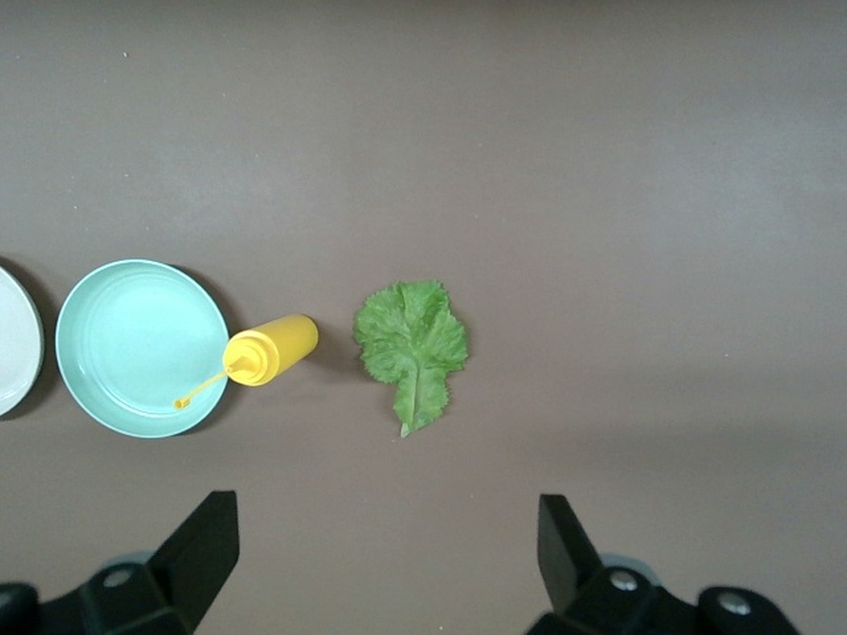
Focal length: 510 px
Is the leaf at (406,331) positioned less than 30 cm from the arm's fingertips?
(A) Yes (B) No
(B)
Quick one: lateral offset from the jaws to the yellow bottle at (262,351)?
(A) 12.2 cm right (B) 12.2 cm left
(B)
What advance is still needed to bring the fingertips level with the yellow bottle at (262,351)?
(A) 51.1 cm (B) 26.0 cm (C) 13.3 cm
(B)
